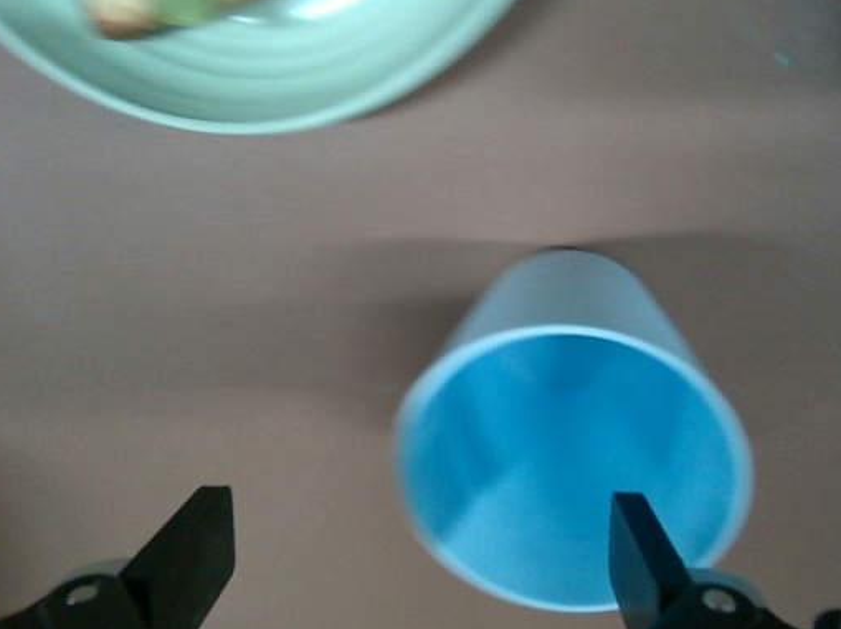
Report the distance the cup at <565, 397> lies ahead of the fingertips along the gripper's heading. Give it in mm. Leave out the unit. 62
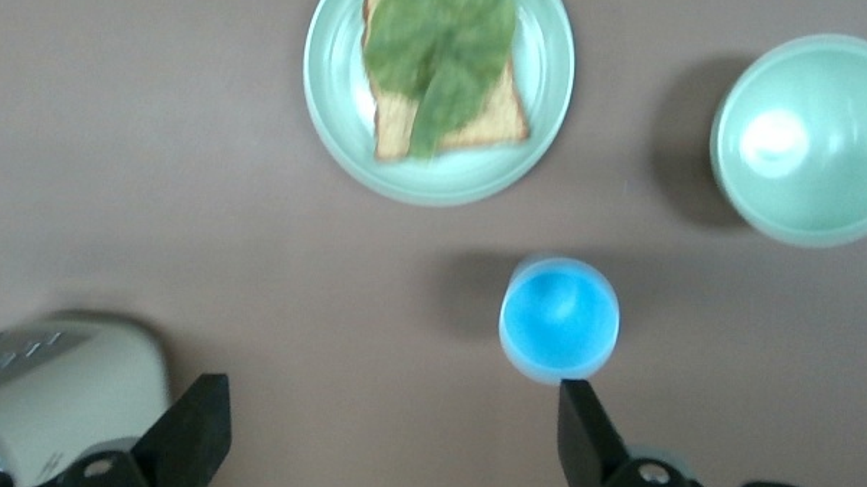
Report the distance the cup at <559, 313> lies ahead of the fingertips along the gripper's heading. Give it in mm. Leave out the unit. 271
